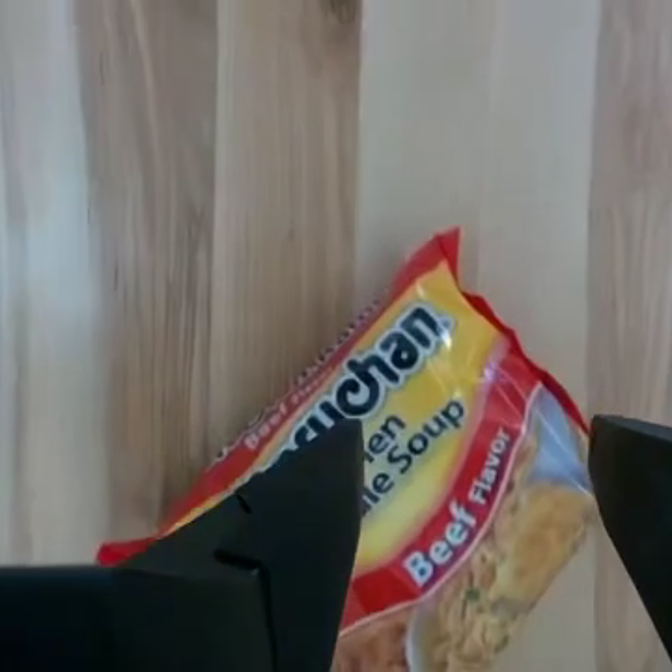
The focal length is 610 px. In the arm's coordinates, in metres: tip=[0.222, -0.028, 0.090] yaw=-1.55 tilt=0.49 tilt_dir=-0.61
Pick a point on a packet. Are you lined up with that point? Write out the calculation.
Packet: pixel (478, 497)
Spot straight below the gripper: (383, 418)
Offset right in the picture ≈ 0.029 m
Offset up in the picture ≈ -0.025 m
Picture right, in the arm's axes = (cos(yaw), sin(yaw)) = (cos(-1.55), sin(-1.55)) = (0.021, -1.000)
Picture up, in the arm's axes = (-sin(yaw), cos(yaw)) = (1.000, 0.021)
Move = offset right × picture right + offset up × picture up = 0.029 × (0.021, -1.000) + (-0.025) × (1.000, 0.021) = (-0.024, -0.030) m
Target = tip + move = (0.222, -0.028) + (-0.024, -0.030) = (0.198, -0.058) m
Length of the move = √((-0.024)² + (-0.030)²) = 0.038 m
Lined up (within 0.02 m)? 0.038 ≥ 0.02, so no
